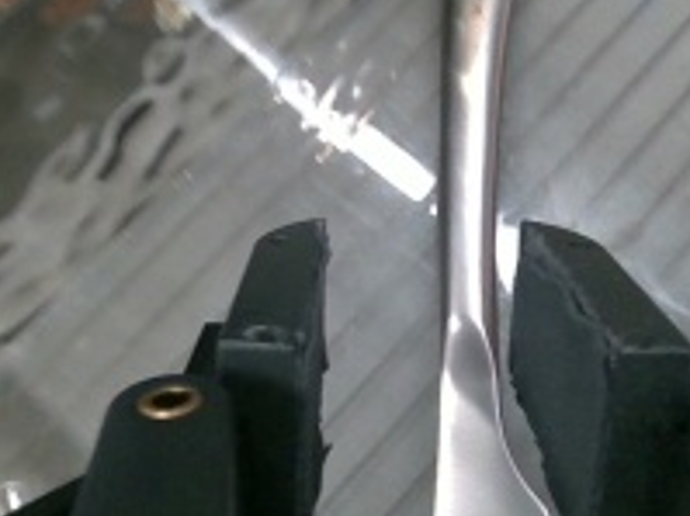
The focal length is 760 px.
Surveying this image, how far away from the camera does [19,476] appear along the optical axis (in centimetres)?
15.5

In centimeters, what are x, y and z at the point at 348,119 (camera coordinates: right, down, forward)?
(0.1, -3.1, 16.4)

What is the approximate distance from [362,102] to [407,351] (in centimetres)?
5.5

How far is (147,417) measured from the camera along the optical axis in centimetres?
6.6

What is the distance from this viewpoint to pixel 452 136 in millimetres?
160

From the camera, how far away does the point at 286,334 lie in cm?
7.3

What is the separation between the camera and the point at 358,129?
0.16 m

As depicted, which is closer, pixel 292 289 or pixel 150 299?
pixel 292 289

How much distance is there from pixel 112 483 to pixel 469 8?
135 millimetres

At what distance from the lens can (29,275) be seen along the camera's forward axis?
0.531 feet

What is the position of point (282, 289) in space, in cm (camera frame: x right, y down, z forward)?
(-0.7, 0.3, 8.2)

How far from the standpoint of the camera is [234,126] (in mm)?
165

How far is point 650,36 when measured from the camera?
0.543ft

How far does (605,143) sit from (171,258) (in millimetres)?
96

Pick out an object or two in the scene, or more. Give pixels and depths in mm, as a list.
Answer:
- metal utensil handle [480, 157]: 157 mm

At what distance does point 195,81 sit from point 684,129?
0.348 ft
